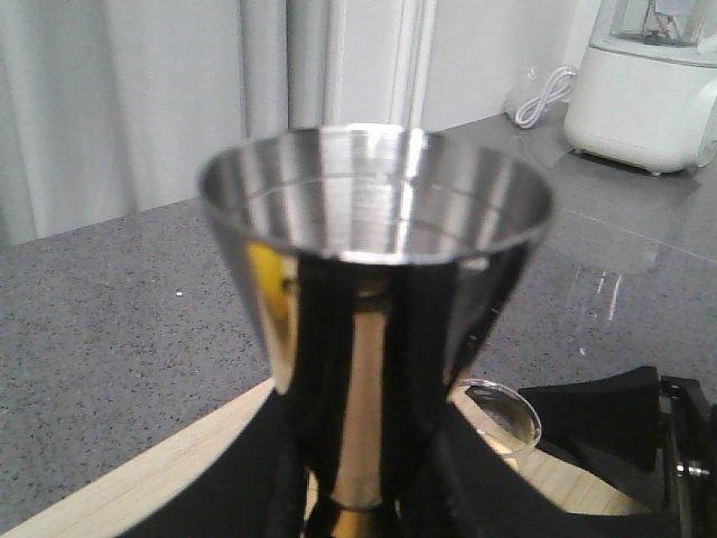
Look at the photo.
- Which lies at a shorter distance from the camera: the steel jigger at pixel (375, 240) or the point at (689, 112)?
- the steel jigger at pixel (375, 240)
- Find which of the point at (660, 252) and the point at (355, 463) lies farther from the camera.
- the point at (660, 252)
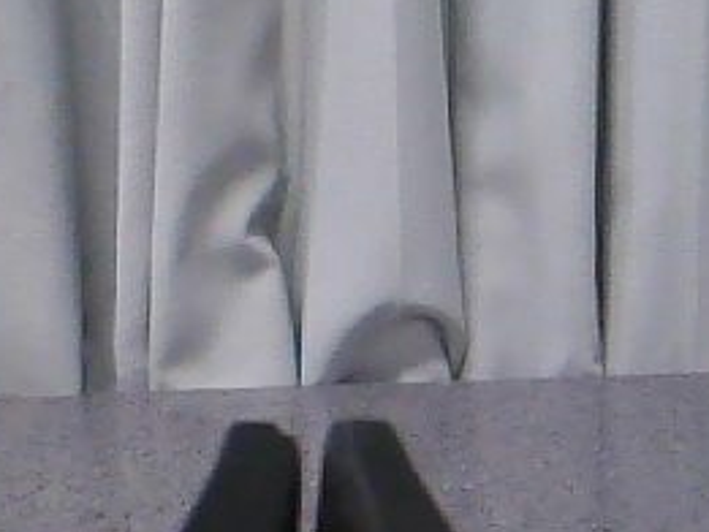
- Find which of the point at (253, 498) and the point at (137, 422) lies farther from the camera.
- the point at (137, 422)
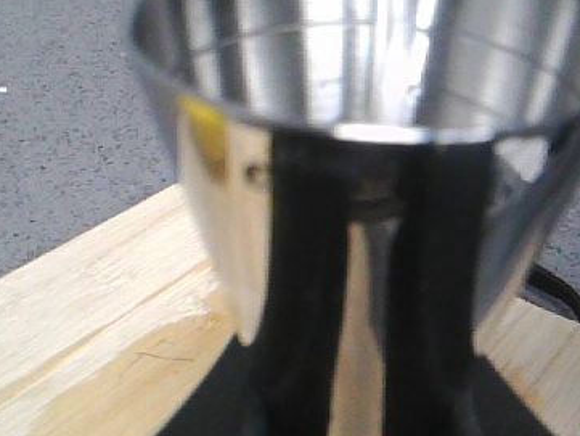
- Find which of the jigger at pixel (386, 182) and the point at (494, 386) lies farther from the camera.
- the point at (494, 386)
